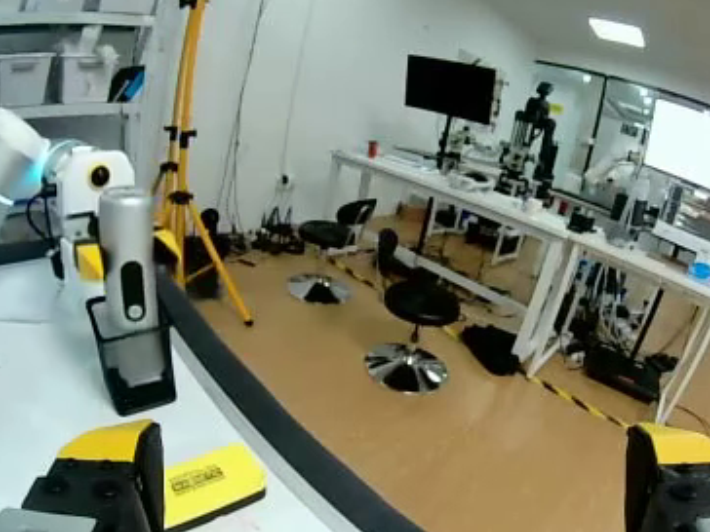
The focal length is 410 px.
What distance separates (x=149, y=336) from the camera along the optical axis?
346mm

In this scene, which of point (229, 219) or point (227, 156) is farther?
point (229, 219)

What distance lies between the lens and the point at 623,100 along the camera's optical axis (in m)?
4.268

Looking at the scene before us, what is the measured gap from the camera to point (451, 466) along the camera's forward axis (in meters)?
1.288

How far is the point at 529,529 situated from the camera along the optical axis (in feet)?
3.373

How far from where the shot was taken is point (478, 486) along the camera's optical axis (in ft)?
3.960

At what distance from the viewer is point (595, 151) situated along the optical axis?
471.0cm

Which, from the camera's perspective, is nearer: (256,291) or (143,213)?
(143,213)

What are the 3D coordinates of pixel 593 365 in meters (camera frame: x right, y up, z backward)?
(1.273, -0.551, -1.903)

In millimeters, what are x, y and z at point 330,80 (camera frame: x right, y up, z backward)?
(-209, 1415, -2933)

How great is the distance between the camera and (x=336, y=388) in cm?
161.8

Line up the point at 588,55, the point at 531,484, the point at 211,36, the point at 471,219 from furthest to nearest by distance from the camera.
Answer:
1. the point at 588,55
2. the point at 471,219
3. the point at 211,36
4. the point at 531,484

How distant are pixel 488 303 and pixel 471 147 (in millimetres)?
1412

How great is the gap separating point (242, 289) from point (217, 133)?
1048 mm

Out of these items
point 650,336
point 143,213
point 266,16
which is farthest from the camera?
point 650,336

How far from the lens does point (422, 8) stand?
324.8cm

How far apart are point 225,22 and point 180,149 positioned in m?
1.139

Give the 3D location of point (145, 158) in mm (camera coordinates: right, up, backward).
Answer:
(-1275, 627, -2192)

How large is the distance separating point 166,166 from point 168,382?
1.962 meters

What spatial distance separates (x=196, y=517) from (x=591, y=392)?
2.022 metres

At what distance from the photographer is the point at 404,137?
3.750 m

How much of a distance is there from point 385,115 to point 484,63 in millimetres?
1725

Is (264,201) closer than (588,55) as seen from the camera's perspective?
Yes
